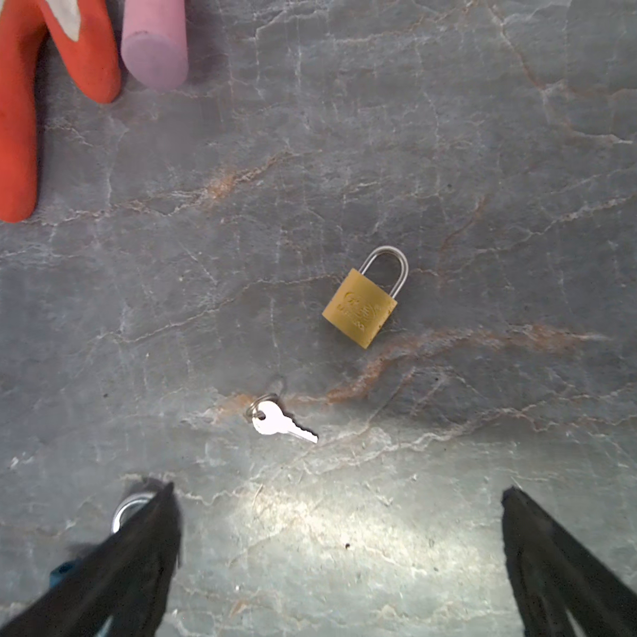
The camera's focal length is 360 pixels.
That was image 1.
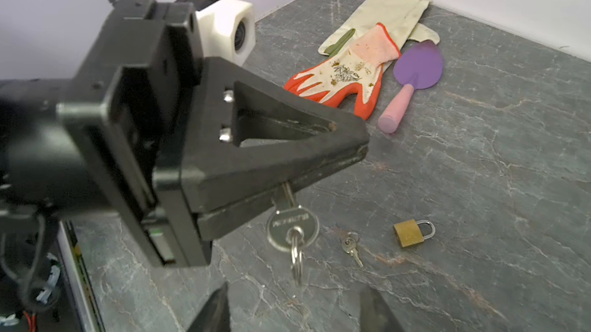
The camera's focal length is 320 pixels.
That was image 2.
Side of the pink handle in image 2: right.
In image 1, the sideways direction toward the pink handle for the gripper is left.
